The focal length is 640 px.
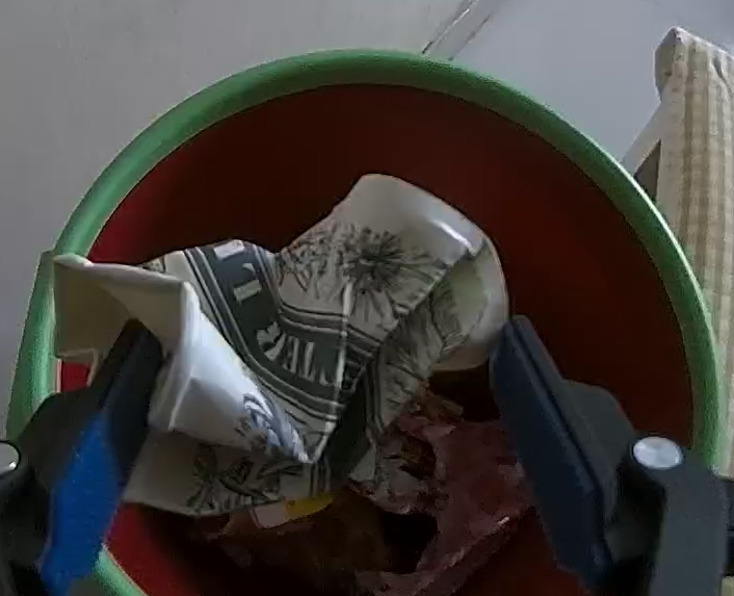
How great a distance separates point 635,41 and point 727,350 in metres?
1.01

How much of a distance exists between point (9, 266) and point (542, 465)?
0.34 metres

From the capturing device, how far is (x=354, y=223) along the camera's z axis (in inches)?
4.65

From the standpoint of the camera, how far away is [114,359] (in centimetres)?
10.0

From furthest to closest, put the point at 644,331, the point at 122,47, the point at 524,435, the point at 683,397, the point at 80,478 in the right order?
1. the point at 122,47
2. the point at 644,331
3. the point at 683,397
4. the point at 524,435
5. the point at 80,478

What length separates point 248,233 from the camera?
0.992ft

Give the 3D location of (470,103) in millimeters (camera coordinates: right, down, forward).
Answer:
(44, -80, 258)

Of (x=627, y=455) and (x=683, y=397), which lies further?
(x=683, y=397)

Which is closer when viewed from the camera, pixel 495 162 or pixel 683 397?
pixel 683 397

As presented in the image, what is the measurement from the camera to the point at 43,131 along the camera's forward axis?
290 millimetres

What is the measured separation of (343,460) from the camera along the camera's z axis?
0.383 feet

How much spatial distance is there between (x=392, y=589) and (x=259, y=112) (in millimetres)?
234

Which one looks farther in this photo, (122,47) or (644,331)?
(122,47)

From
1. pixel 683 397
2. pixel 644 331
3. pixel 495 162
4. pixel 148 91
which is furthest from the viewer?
pixel 148 91

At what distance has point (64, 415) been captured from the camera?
87 millimetres

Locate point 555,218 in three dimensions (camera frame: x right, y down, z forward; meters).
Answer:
(0.084, -0.033, 0.275)

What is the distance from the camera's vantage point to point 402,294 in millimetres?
116

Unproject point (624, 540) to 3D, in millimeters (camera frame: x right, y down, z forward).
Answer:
(32, 31, 72)

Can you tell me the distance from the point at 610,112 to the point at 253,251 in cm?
98.7

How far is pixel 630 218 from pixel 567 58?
870 millimetres

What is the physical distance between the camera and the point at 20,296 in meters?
0.36

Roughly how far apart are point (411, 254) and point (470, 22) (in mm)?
911

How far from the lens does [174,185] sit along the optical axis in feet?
0.80
